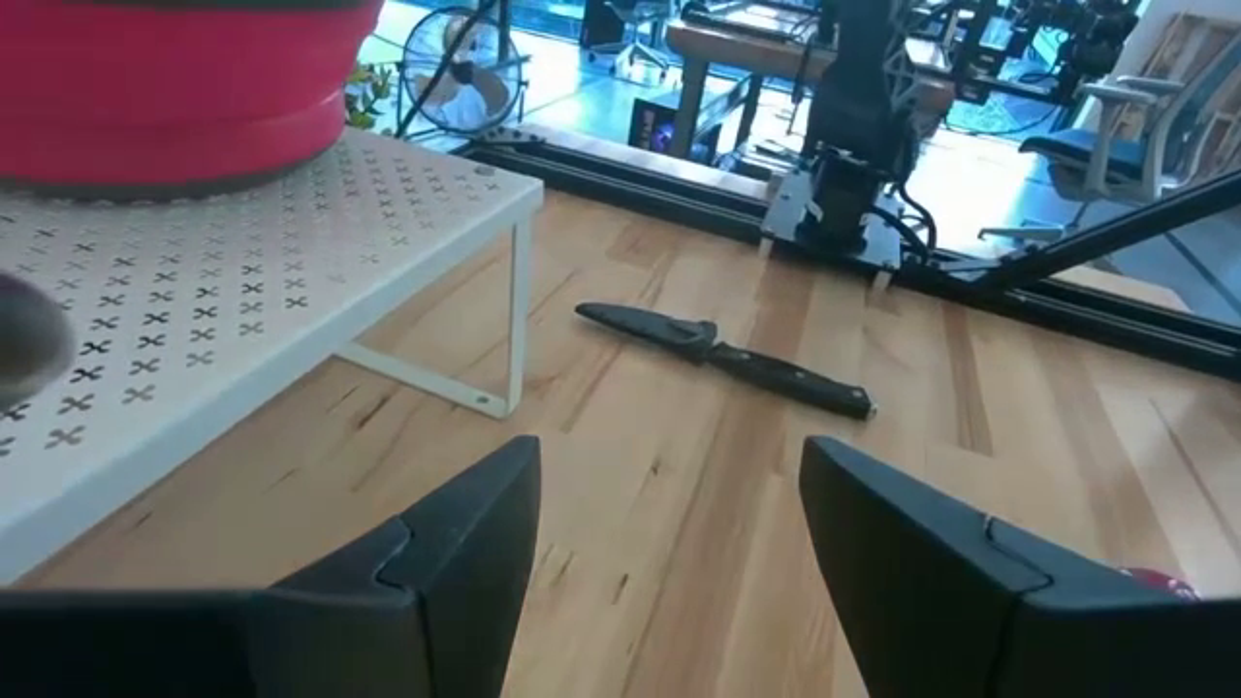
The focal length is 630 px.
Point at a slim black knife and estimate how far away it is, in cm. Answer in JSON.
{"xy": [687, 338], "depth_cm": 42.5}
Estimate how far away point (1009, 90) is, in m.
1.683
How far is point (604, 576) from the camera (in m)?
0.279
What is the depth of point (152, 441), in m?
0.135
